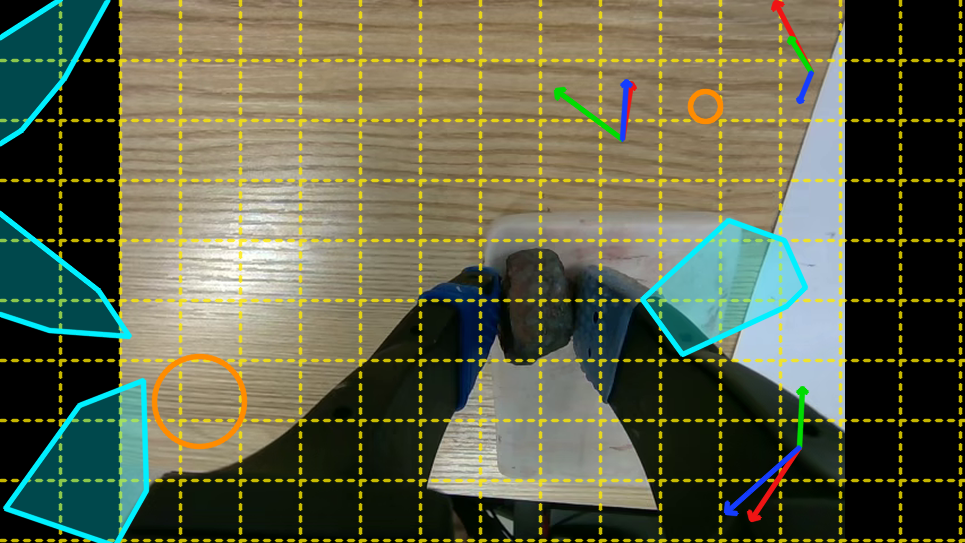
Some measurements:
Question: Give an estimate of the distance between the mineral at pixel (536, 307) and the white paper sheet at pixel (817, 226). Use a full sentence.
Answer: The white paper sheet at pixel (817, 226) lies at a distance from the mineral at pixel (536, 307) of about 7.4 cm.

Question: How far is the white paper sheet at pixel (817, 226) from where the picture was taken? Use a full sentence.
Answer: The depth of the white paper sheet at pixel (817, 226) is 11.1 cm.

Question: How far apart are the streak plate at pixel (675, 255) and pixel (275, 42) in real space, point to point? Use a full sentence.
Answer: The streak plate at pixel (675, 255) and pixel (275, 42) are 10.7 cm apart.

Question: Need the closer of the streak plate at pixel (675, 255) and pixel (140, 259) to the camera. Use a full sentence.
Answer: Looking at the streak plate at pixel (675, 255) and pixel (140, 259), what sits nearer the lens is the streak plate at pixel (675, 255).

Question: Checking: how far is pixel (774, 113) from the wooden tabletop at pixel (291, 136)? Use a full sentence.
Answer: A string stretched from pixel (774, 113) to the wooden tabletop at pixel (291, 136) would measure 11.5 cm.

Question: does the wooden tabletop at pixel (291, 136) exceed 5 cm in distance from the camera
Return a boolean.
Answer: True

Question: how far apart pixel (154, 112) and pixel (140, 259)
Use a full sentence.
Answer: The direct distance between pixel (154, 112) and pixel (140, 259) works out to 5.1 cm.

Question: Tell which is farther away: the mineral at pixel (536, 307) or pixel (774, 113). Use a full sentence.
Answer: Between the mineral at pixel (536, 307) and pixel (774, 113), the more distant from the lens is the mineral at pixel (536, 307).

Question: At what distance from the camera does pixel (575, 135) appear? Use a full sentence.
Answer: Seen from the camera, pixel (575, 135) lies at a depth of 10.6 cm.

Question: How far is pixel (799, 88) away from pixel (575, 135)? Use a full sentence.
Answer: distance from pixel (799, 88) to pixel (575, 135) is roughly 4.8 cm

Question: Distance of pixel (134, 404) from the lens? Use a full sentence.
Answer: The picture puts pixel (134, 404) at a depth of 17.8 cm.

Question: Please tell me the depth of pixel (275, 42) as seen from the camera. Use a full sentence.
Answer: The range from the camera to pixel (275, 42) is 10.2 cm.

